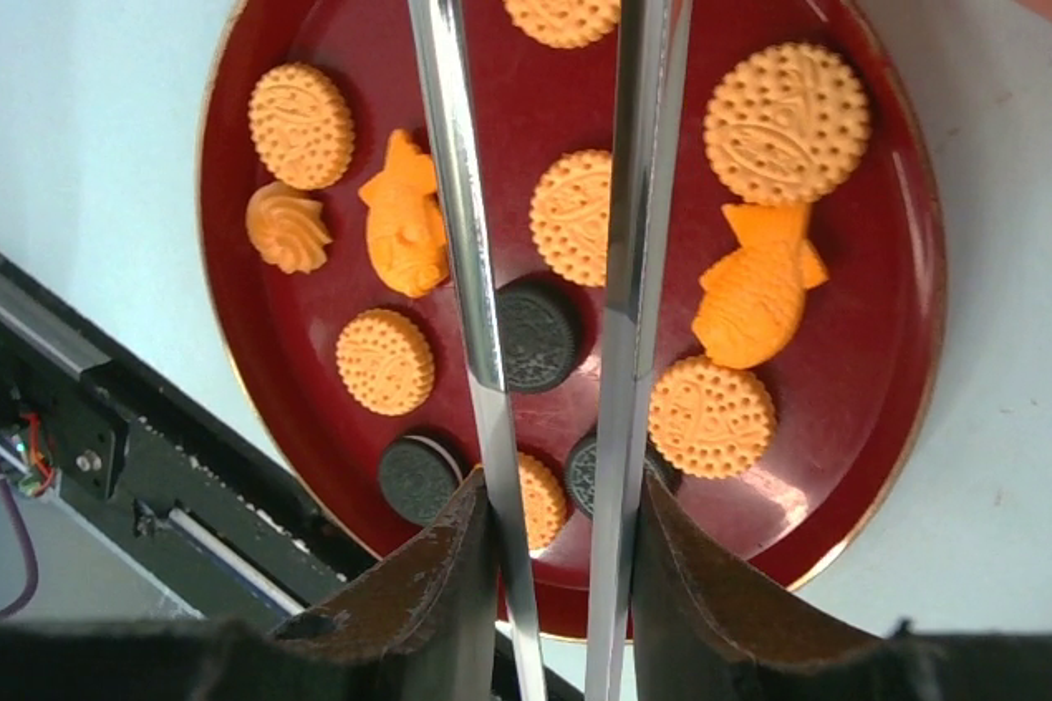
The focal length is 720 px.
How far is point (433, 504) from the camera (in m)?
0.332
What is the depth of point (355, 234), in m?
0.307
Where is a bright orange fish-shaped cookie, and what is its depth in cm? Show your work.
Position in the image: (400, 191)
Endpoints: (389, 141), (416, 296)
Size in the image = √((416 − 389)² + (296 − 141)²) = 157 px
Physical size ≈ 6.0 cm
Distance = focal length × physical size ÷ size in the image = 720 × 6.0 ÷ 157 = 27.5 cm
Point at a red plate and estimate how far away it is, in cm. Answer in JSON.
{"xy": [849, 377], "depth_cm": 24.8}
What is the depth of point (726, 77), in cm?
22.0
